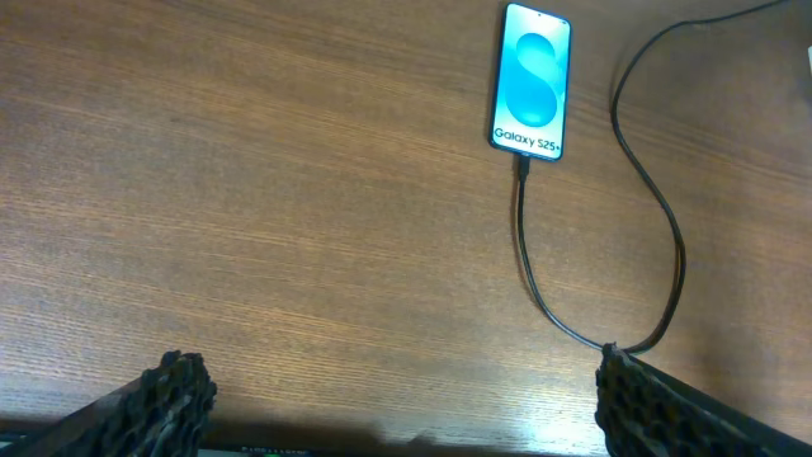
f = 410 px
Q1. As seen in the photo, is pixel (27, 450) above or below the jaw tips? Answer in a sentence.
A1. In the photo, pixel (27, 450) is below the jaw tips.

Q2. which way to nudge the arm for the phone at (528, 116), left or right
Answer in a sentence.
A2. With respect to the fingers, the phone is located on the right.

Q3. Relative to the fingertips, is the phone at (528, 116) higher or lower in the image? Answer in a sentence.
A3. The phone at (528, 116) is higher in the image.

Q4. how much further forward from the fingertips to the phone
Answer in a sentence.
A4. The approach-axis offset between the TCP and the phone is 333mm.

